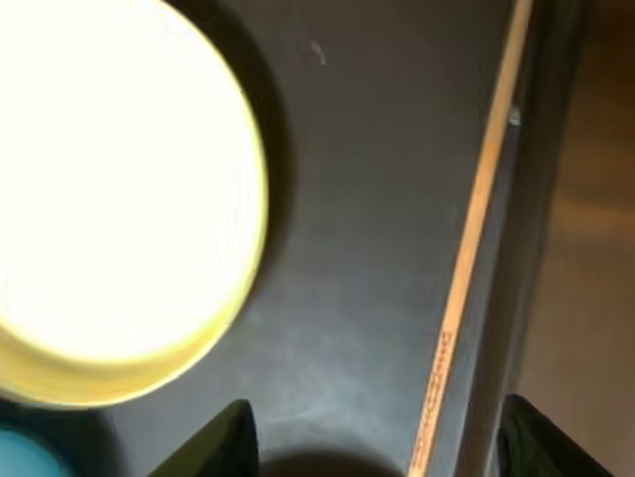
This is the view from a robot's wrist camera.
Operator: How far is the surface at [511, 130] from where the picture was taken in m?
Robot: 0.201
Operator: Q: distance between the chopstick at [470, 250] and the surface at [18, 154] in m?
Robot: 0.203
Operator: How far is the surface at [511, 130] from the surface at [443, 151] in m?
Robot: 0.028
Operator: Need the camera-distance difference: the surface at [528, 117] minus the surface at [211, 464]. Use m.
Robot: 0.129
